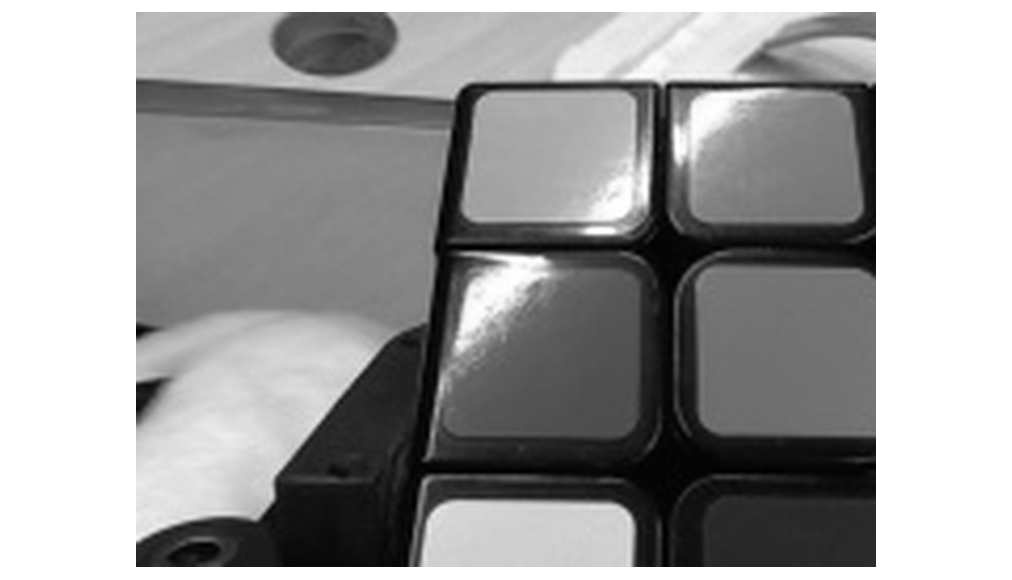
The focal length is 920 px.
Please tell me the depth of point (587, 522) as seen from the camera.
7.1 centimetres
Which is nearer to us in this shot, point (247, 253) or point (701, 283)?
point (701, 283)
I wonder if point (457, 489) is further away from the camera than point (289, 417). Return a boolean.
false
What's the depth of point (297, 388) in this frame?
16.4 centimetres
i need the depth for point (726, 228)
8.3 centimetres
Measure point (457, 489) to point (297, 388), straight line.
9.5 centimetres
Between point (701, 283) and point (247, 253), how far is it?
14.7 centimetres
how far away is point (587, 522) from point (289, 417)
9.6 centimetres
